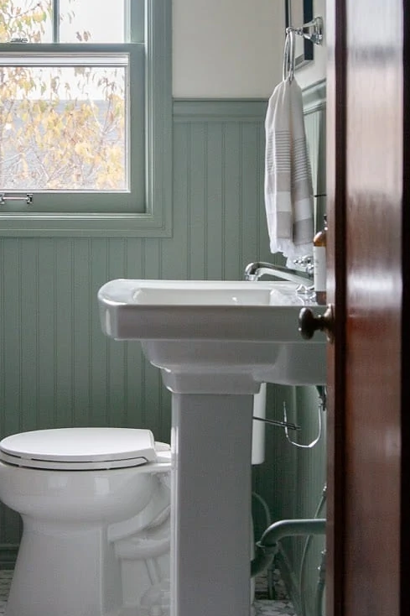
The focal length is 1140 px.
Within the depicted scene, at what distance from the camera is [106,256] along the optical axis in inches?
141

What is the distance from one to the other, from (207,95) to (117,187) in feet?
1.37

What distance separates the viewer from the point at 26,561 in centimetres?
318

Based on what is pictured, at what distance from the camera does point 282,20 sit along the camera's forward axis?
136 inches

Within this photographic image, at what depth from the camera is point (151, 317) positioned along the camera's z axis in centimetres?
225

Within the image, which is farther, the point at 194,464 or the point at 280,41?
the point at 280,41

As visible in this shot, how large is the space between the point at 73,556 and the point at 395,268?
1.95m

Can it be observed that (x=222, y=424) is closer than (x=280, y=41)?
Yes

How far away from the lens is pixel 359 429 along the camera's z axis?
168 centimetres

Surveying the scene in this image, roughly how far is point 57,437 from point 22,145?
3.23 ft

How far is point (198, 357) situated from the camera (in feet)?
7.63

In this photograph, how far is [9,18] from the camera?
11.7 ft

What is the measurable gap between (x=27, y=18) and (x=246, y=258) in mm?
1048

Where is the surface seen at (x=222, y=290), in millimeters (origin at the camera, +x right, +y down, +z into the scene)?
(45, -46, 2978)

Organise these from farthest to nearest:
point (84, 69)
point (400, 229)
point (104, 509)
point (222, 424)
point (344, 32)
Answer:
1. point (84, 69)
2. point (104, 509)
3. point (222, 424)
4. point (344, 32)
5. point (400, 229)

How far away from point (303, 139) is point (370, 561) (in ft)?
4.53

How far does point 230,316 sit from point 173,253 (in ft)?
4.46

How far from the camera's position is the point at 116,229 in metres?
3.56

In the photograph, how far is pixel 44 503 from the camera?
3.05m

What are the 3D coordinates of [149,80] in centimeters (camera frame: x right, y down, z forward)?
(-18, -72, 357)

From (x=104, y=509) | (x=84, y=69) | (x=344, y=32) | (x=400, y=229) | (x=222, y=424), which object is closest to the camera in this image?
(x=400, y=229)

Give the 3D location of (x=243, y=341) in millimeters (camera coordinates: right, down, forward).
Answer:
(76, 66, 2279)
